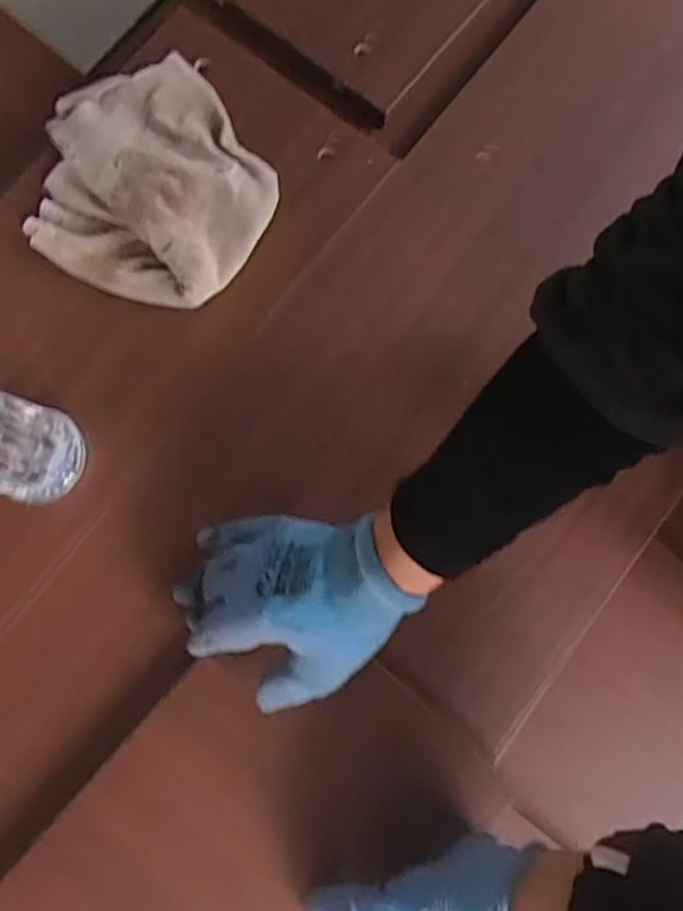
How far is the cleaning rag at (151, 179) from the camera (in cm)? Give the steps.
Edges: (172, 50), (172, 309)
True size ≈ 20.1 cm
Size in pixels = 309 − 50 = 259 px
Focal length ≈ 710 px
Distance from the camera = focal length × true size ÷ size in pixels = 710 × 20.1 ÷ 259 = 55.1 cm
